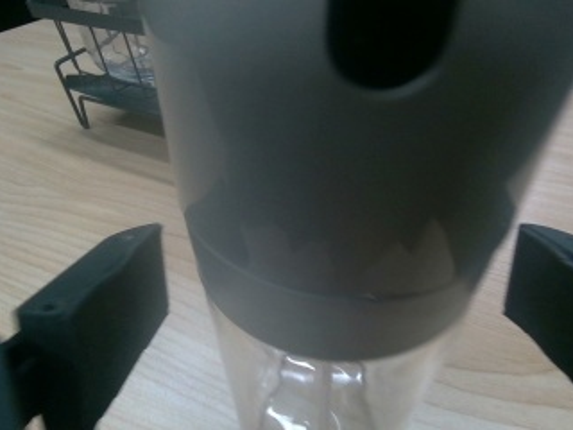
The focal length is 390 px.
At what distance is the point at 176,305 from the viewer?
20.5cm

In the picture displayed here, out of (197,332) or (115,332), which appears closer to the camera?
(115,332)

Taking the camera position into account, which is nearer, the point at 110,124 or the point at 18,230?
the point at 18,230

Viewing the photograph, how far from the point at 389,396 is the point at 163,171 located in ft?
0.70

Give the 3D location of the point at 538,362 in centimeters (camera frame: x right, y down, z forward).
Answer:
(11.9, 7.0, 17.7)

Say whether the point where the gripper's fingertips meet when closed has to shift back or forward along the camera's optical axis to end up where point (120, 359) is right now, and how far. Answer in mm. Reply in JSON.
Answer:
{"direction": "back", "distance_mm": 35}

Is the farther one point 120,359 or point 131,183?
point 131,183

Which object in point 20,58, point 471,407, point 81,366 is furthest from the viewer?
point 20,58

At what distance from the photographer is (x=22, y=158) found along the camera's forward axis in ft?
1.00

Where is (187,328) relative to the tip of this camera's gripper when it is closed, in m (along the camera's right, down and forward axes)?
(-0.063, 0.050, 0.083)

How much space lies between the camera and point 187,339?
0.19 meters

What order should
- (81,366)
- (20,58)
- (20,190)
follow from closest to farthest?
(81,366) → (20,190) → (20,58)

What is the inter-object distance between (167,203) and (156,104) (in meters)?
0.08

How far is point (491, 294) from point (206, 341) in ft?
0.50

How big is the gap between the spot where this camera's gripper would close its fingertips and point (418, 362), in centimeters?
10.4

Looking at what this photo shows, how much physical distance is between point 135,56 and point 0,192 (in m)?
0.13

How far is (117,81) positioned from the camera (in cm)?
30.0

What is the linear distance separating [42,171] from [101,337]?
0.897 ft

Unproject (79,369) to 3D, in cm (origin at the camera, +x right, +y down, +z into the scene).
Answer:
(-3.4, 2.5, 6.5)

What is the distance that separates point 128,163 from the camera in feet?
0.98

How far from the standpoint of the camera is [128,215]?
0.840 ft

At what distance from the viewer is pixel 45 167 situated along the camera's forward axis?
0.30 meters

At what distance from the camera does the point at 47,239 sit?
24.1cm

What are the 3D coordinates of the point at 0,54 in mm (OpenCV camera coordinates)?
(-333, -188, 468)

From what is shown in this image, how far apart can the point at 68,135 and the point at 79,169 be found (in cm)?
5.6

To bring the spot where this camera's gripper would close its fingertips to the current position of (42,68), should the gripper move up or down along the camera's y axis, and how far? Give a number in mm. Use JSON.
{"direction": "up", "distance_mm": 166}

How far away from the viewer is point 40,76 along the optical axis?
421 mm
